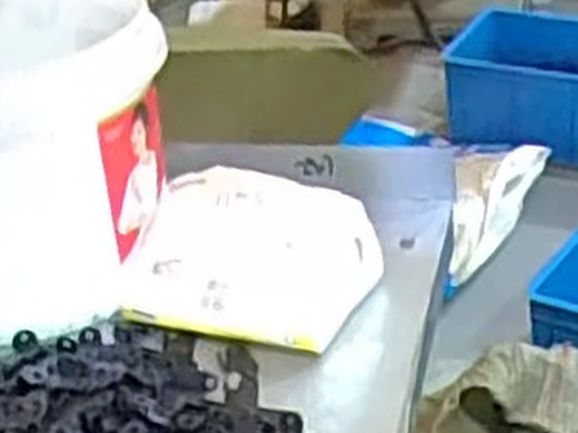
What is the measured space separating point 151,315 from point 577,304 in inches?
45.60

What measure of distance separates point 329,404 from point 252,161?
8.46 inches

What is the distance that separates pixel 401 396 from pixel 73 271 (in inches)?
7.85

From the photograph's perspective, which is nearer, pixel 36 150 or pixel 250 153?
pixel 36 150

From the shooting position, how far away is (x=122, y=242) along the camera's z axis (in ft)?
2.312

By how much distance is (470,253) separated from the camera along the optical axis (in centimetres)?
218.9

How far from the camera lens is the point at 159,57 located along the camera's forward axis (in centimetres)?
67.3

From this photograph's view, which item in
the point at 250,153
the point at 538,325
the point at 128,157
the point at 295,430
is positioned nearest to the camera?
the point at 295,430

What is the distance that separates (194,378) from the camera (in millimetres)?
632

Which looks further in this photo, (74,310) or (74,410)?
(74,310)

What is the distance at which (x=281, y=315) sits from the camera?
648 mm

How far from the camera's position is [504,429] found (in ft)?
5.116

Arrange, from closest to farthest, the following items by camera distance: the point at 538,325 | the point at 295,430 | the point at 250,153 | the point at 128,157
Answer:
the point at 295,430 < the point at 128,157 < the point at 250,153 < the point at 538,325

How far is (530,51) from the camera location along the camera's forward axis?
100.33 inches

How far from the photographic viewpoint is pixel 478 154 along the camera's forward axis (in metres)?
2.351

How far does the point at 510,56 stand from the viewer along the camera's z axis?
8.294 ft

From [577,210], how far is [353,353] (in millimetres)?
1751

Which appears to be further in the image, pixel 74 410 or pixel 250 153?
pixel 250 153

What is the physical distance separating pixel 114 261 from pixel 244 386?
115 millimetres

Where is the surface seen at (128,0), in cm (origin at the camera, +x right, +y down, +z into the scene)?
(-9.2, -12.8, 74.9)

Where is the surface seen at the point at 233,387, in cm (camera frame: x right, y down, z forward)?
(-2.7, 8.7, 63.4)

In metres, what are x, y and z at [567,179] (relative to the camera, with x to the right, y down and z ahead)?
(0.539, -0.073, 2.313)

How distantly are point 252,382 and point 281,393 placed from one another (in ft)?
0.063
